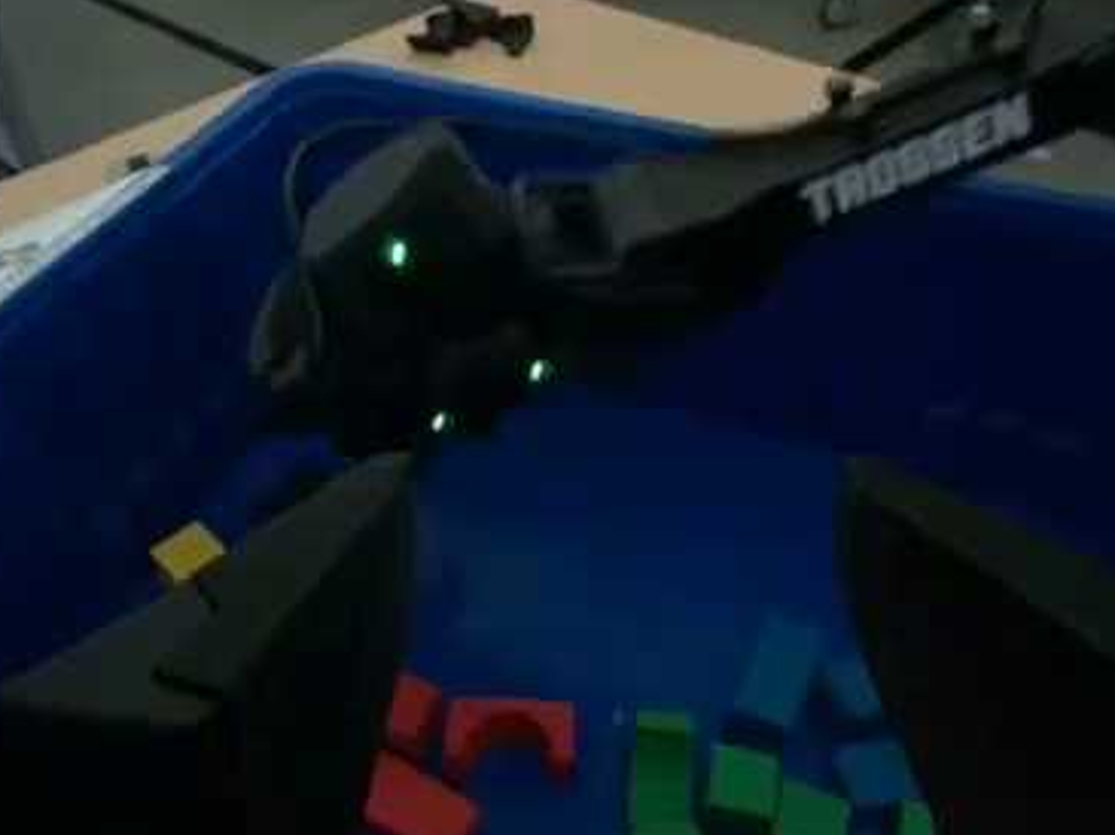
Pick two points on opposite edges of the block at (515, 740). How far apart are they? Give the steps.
Actual span ≈ 6.0 cm
Opposite edges: (445, 739), (573, 742)
Apparent span = sqrt((573 - 445)^2 + (742 - 739)^2) = 128 px
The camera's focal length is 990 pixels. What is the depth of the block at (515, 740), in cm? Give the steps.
Depth = focal length * actual span / apparent span = 990 * 6.0 / 128 = 46.4 cm
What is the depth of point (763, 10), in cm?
298.7
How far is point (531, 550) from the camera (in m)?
0.576
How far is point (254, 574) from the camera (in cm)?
7.6
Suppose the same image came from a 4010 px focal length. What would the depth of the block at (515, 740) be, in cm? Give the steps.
Depth = focal length * actual span / apparent span = 4010 * 6.0 / 128 = 188.0 cm
